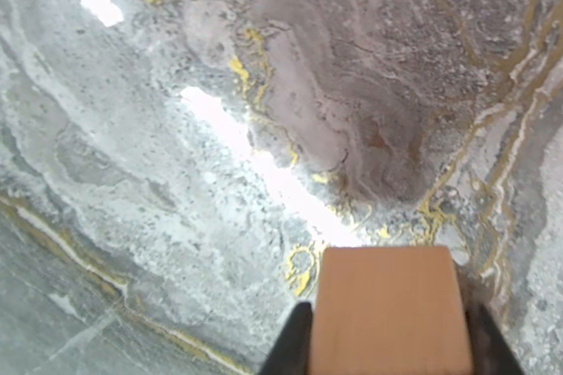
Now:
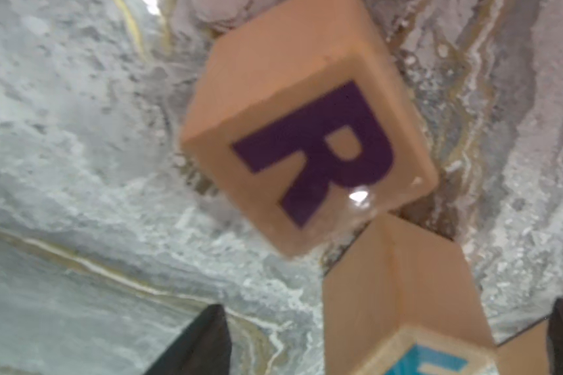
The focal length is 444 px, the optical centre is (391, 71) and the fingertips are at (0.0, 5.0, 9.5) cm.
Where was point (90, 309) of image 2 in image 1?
out of view
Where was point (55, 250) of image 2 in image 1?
[188, 340]
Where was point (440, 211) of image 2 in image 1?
[478, 310]
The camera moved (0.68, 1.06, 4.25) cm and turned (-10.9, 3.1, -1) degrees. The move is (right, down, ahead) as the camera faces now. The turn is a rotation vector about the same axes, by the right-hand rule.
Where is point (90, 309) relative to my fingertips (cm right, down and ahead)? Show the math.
Same point in image 1: out of view, so can't triangulate
Estimated depth ≈ 11.3 cm
Right of the camera ≈ -7.7 cm
Down from the camera ≈ 5.7 cm
Offset = (right, down, depth) - fingertips = (-7.7, 5.7, 11.3) - (0.0, 5.0, 9.5) = (-7.7, 0.7, 1.8) cm
Between the fingers? no
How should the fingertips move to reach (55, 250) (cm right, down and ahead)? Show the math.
Same point in image 1: (188, 340)
Lens distortion: small
With the camera's turn undone = (188, 340) rotated by (10.9, -3.1, 1) degrees = (174, 237)
Parallax in x = 174 - 55 = 119 px
Pixels from centre = 174 - 391 = -217 px
Depth = (focal length * move right - pixels from centre * move ahead) / parallax = (444 * 0.68 - (-217) * 4.25) / 119 = (301.92 - (-922.25)) / 119 = 1224.17 / 119 = 10.3 cm
Right of the camera ≈ -7.8 cm
Down from the camera ≈ 3.9 cm
Offset = (right, down, depth) - fingertips = (-7.8, 3.9, 10.3) - (0.0, 5.0, 9.5) = (-7.8, -1.1, 0.8) cm
Between the fingers? no
